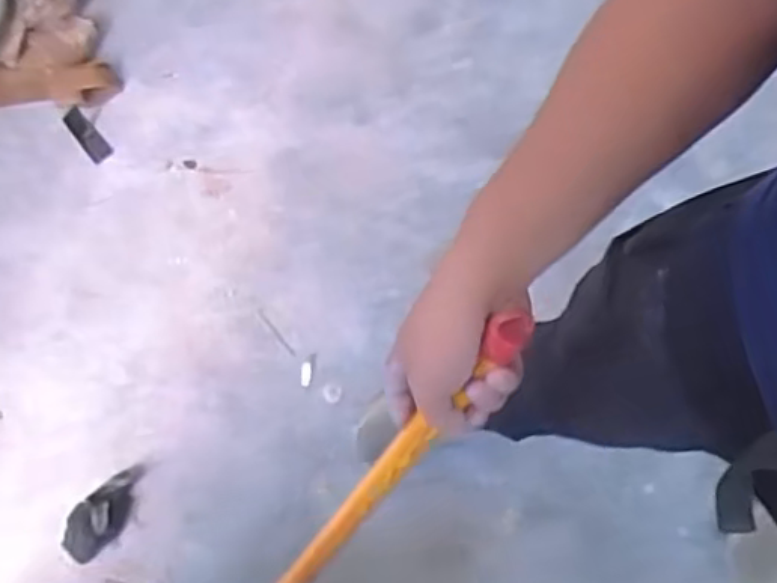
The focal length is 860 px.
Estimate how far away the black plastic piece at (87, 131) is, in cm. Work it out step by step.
Edge pixels: (68, 109), (106, 160)
True size ≈ 11.0 cm
Apparent size = √((106 - 68)² + (160 - 109)²) = 64 px
Distance = focal length × true size / apparent size = 860 × 11.0 / 64 = 147.8 cm
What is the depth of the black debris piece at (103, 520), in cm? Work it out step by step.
Edge pixels: (61, 545), (145, 472)
True size ≈ 16.8 cm
Apparent size = √((145 - 61)² + (545 - 472)²) = 111 px
Distance = focal length × true size / apparent size = 860 × 16.8 / 111 = 130.2 cm
